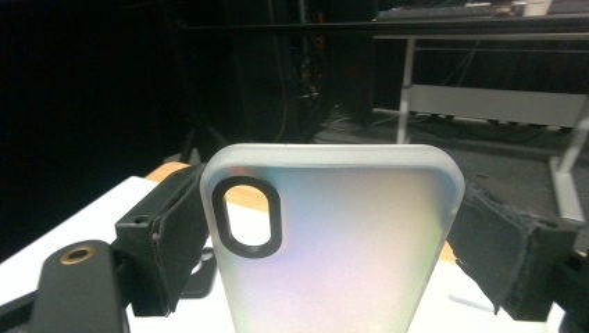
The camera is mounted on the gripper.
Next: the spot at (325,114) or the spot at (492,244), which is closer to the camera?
the spot at (492,244)
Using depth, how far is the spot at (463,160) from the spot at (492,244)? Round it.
180 cm
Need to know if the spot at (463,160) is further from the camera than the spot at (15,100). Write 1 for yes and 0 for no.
1
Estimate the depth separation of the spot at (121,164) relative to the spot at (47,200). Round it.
26 cm
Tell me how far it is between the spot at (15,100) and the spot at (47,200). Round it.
34 cm
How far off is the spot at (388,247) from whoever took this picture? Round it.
8 cm
